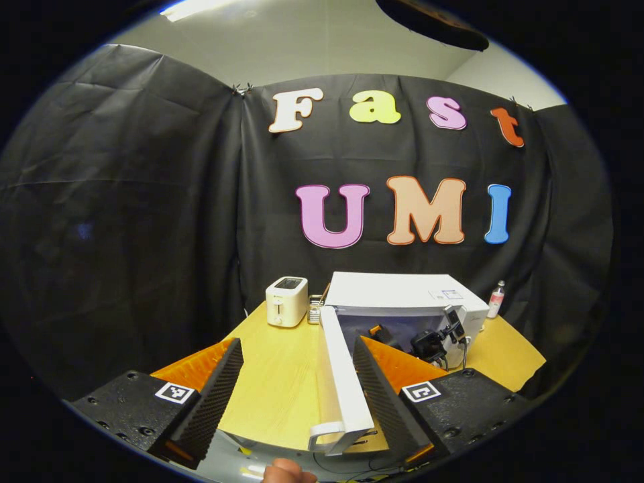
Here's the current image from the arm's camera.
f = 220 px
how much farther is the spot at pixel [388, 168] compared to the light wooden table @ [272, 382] 399 mm
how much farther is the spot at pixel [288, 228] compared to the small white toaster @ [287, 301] 246 mm
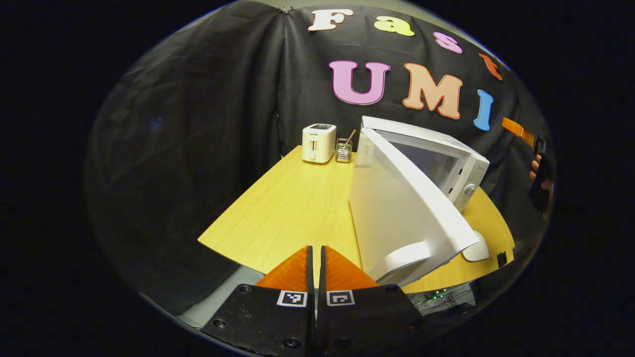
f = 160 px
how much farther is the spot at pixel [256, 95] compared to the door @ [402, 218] 479 mm
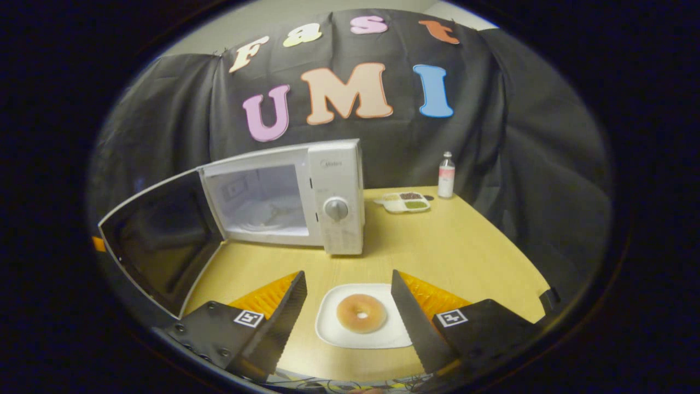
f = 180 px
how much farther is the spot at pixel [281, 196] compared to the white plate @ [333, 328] 374 mm
